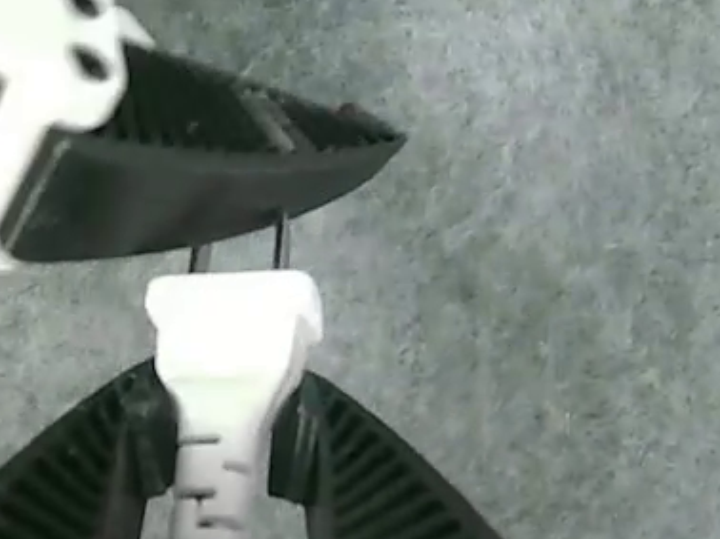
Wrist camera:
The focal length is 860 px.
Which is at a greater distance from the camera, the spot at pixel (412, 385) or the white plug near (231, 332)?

The spot at pixel (412, 385).

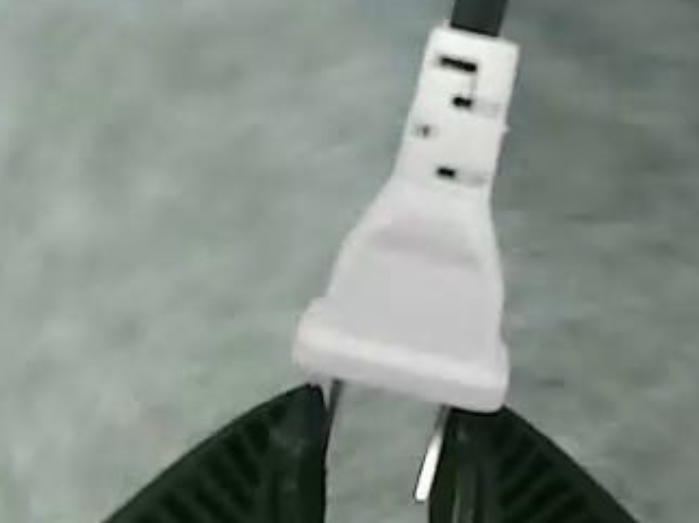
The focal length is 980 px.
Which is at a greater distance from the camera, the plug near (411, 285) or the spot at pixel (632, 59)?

The spot at pixel (632, 59).

